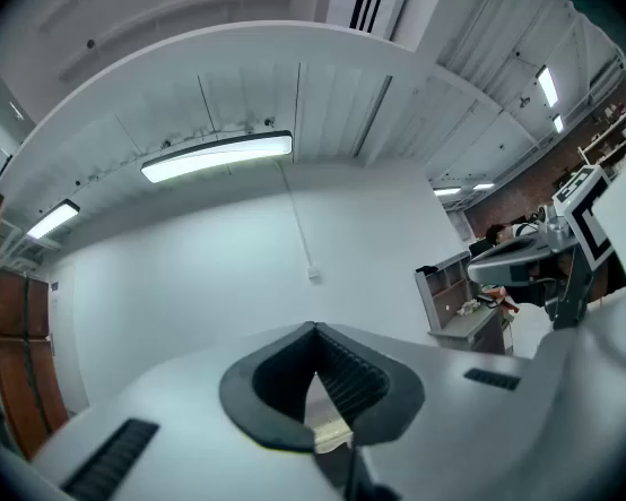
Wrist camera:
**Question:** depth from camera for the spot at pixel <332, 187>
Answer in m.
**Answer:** 1.712 meters.

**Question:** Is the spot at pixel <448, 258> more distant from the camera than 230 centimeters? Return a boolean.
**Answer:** False

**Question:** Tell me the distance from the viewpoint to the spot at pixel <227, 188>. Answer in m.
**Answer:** 1.549 meters.

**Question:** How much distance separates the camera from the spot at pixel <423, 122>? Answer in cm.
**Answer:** 149.8 centimeters.

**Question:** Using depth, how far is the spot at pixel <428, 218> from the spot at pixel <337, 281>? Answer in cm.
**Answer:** 138.9 centimeters.

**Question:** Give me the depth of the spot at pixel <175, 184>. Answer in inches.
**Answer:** 57.5 inches.

